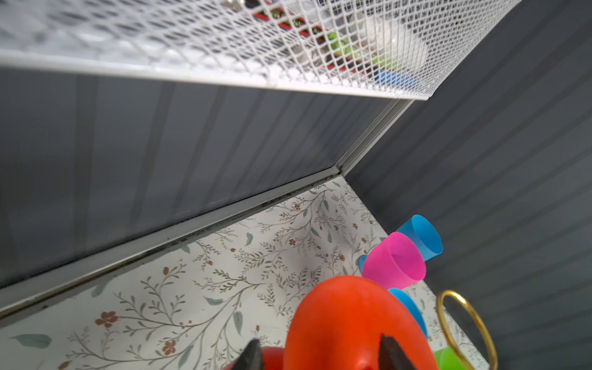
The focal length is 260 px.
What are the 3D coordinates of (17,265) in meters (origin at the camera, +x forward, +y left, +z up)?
(0.301, 0.292, -0.081)

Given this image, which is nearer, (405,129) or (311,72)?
(311,72)

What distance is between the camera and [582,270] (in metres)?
0.51

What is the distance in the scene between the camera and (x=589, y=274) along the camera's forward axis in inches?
19.81

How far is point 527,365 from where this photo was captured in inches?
24.03

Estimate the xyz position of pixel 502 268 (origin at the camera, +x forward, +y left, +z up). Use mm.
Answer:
(609, -528, -198)

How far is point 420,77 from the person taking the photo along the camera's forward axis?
0.24m

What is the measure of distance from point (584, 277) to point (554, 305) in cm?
9.1

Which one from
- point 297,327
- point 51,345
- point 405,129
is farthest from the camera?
point 405,129

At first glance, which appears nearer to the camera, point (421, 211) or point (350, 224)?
point (350, 224)

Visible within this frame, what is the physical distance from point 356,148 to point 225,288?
1.788 ft

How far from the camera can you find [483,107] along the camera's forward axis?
579mm

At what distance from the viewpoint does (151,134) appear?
0.28m

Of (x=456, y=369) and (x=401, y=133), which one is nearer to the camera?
(x=456, y=369)

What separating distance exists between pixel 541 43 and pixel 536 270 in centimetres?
46.9

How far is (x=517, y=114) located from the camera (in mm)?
541

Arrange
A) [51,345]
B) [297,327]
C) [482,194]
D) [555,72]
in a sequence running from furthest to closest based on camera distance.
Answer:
[482,194]
[555,72]
[51,345]
[297,327]

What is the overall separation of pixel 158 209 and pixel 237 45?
14.03 inches

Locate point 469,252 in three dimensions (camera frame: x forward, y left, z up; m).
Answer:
(0.652, -0.467, -0.170)

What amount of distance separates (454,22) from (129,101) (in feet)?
0.92

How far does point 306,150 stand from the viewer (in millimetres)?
570

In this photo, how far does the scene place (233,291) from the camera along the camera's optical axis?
408 mm

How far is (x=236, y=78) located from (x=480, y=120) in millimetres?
685
